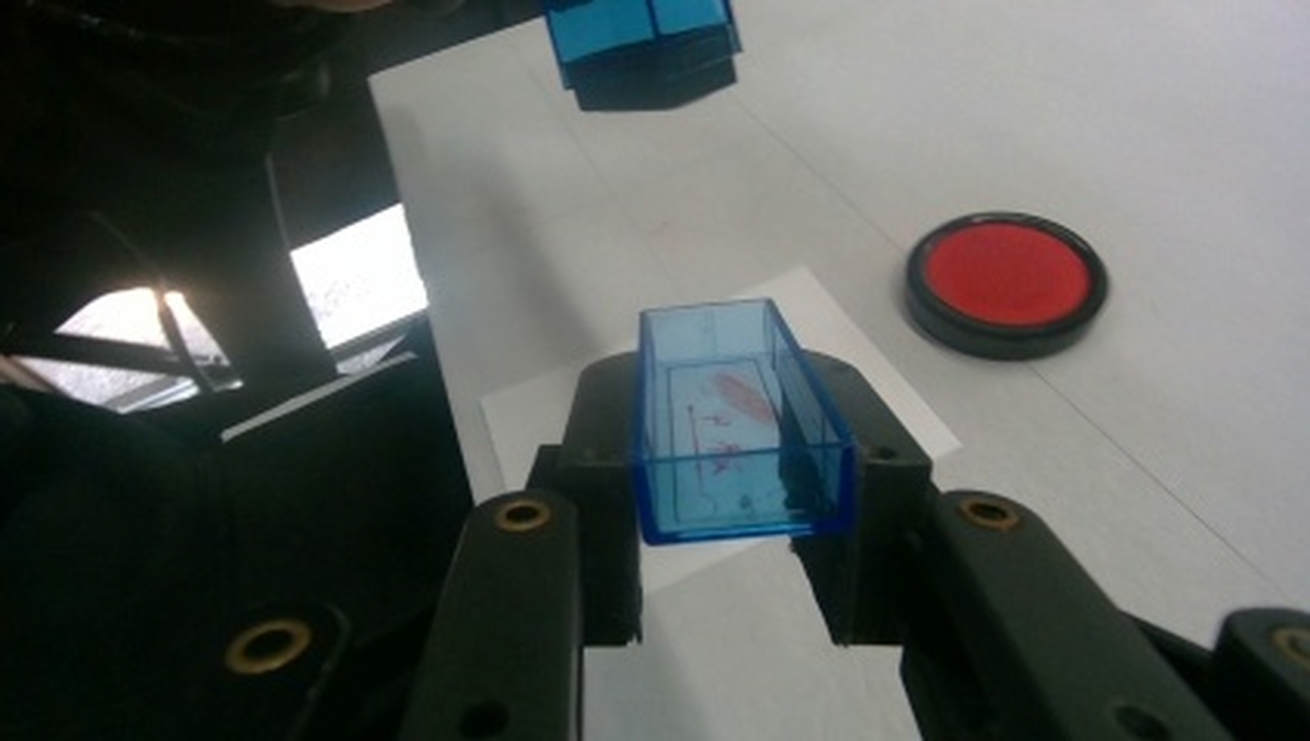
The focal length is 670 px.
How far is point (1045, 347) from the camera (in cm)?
23.2
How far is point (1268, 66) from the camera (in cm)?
31.6
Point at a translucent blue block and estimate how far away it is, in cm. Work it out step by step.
Position in the image: (743, 443)
Endpoints: (633, 427), (837, 412)
Apparent size = sqrt((837 - 633)^2 + (427 - 412)^2) = 205 px
Physical size ≈ 2.5 cm
Distance = focal length * physical size / apparent size = 670 * 2.5 / 205 = 8.2 cm
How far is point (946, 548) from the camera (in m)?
0.07
